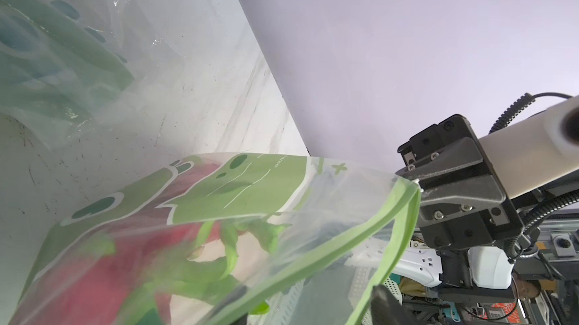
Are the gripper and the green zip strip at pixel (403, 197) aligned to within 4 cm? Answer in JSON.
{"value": false}
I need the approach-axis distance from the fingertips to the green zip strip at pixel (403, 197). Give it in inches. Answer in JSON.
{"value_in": 1.9}
